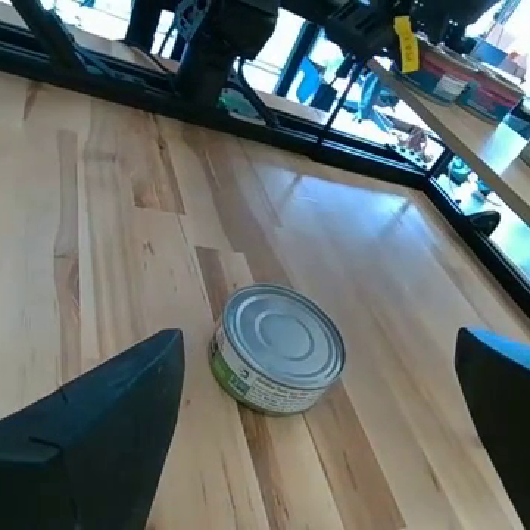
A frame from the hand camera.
### For a straight-on approach to the silver-topped tin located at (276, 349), what lateral and vertical repositioning does the gripper need first (cm)? Use a full sentence.
In the wrist camera view, aligning the jaws with the silver-topped tin takes a move of 1.5 cm left and 9.5 cm down.

### Can you tell how far the silver-topped tin is from the camera (cm)? Use a full sentence.
Relative to the camera, the silver-topped tin sits at a depth of 29.1 cm.

